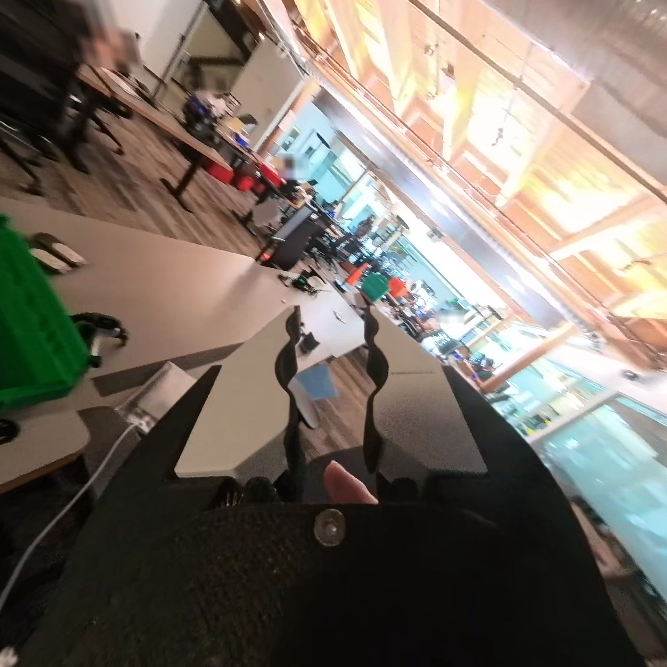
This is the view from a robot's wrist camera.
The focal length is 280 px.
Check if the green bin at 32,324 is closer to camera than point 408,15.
Yes

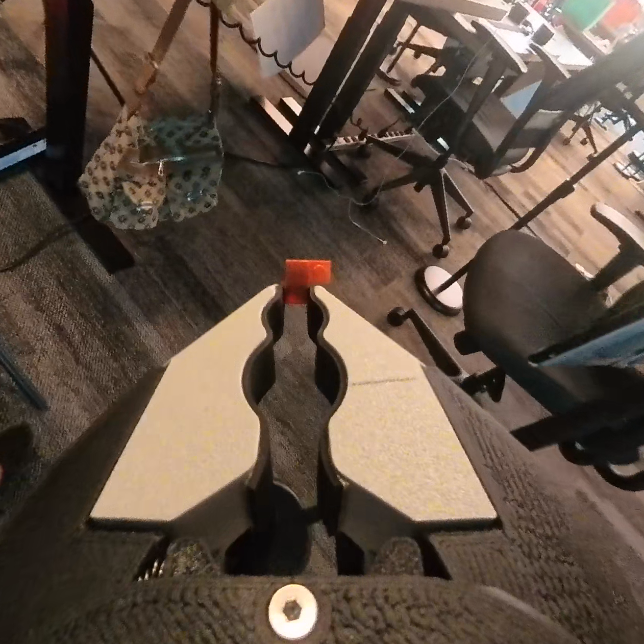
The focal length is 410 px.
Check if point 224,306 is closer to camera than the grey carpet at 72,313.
No

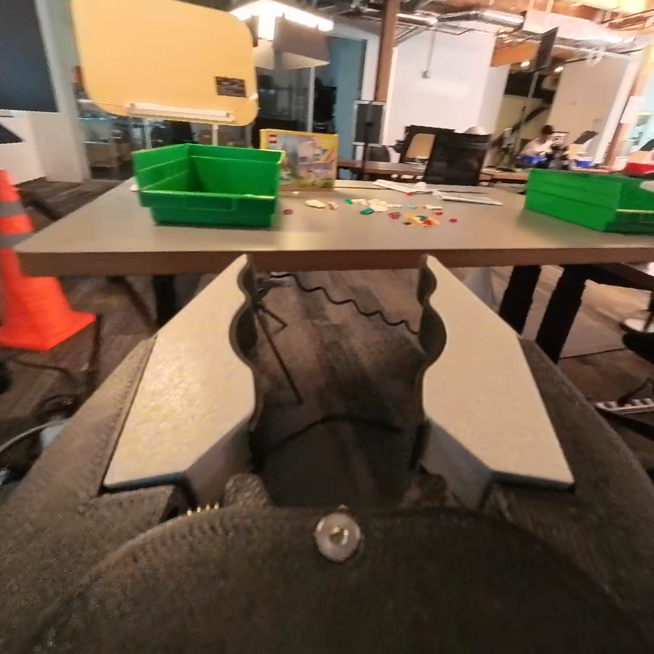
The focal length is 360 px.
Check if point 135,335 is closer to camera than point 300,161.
No

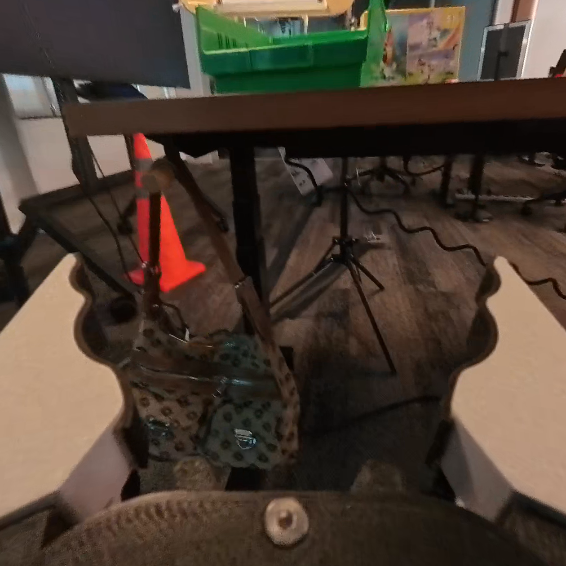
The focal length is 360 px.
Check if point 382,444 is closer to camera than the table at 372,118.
No

